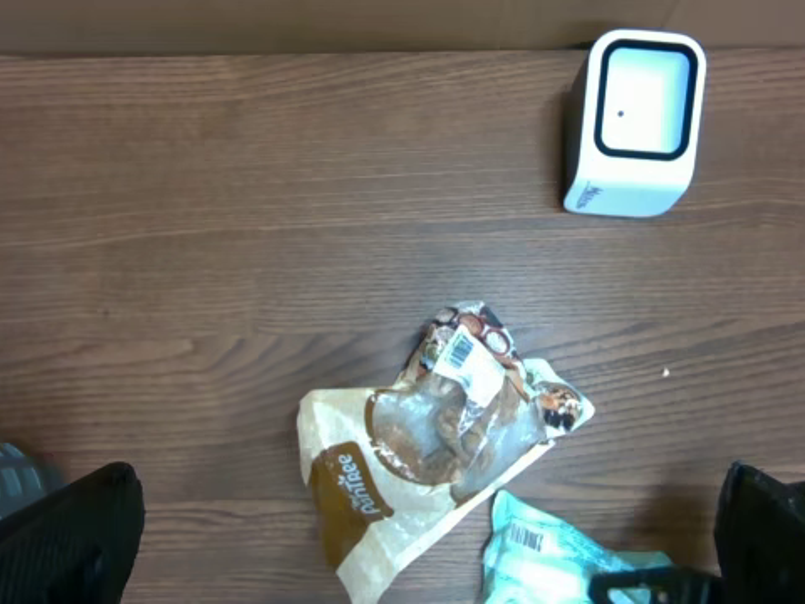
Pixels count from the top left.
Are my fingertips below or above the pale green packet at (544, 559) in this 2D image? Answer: Above
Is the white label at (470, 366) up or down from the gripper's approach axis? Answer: Down
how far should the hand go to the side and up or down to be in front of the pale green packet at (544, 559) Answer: Right: 8.6 centimetres; down: 25.5 centimetres
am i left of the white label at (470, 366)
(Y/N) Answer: Y
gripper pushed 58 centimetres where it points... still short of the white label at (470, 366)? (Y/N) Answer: N
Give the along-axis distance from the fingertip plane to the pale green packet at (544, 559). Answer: 19.2 centimetres
